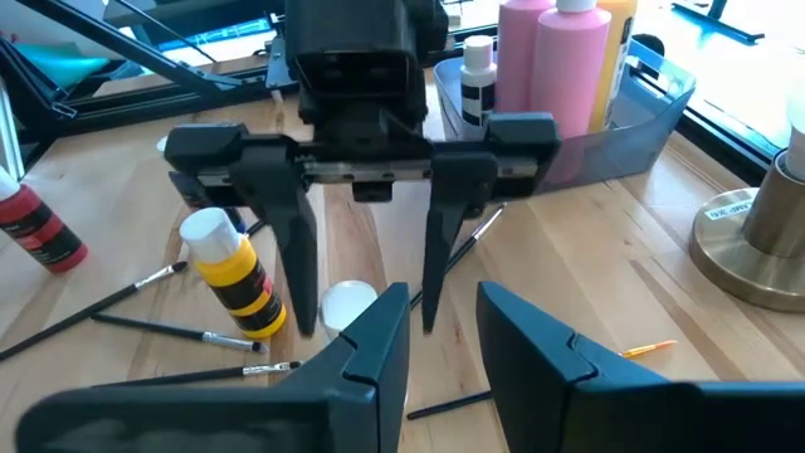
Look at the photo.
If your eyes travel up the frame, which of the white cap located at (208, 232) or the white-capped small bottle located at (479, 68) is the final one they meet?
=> The white-capped small bottle.
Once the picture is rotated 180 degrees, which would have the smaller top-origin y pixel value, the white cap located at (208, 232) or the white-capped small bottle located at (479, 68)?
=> The white cap.
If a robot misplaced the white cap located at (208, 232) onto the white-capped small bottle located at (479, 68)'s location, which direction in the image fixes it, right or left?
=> Left.
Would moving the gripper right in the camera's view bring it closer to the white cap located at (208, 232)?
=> No.
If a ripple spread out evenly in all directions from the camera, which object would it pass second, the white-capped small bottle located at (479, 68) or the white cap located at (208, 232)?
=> The white-capped small bottle.
